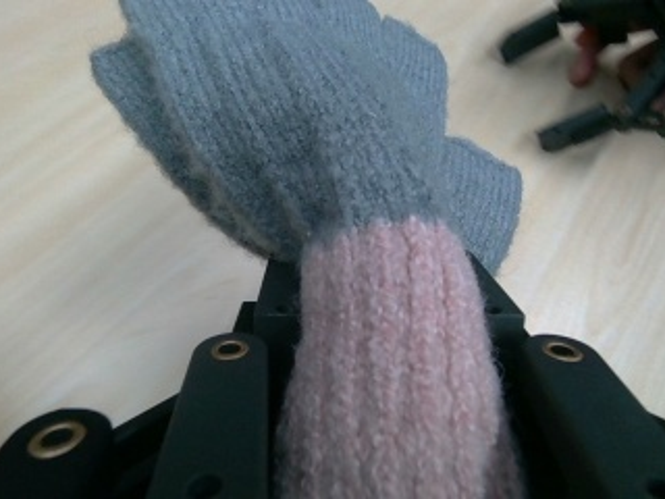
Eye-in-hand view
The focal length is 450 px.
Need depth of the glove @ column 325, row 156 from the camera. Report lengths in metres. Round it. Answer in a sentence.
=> The picture puts the glove @ column 325, row 156 at a depth of 0.09 meters.
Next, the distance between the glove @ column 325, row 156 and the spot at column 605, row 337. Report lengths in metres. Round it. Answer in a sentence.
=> The spot at column 605, row 337 lies at a distance from the glove @ column 325, row 156 of about 0.23 meters.
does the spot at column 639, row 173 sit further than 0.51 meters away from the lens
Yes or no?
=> no
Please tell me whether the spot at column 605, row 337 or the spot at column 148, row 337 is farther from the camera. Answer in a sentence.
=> Depth comparison of the spot at column 605, row 337 and the spot at column 148, row 337: the farther is the spot at column 605, row 337.
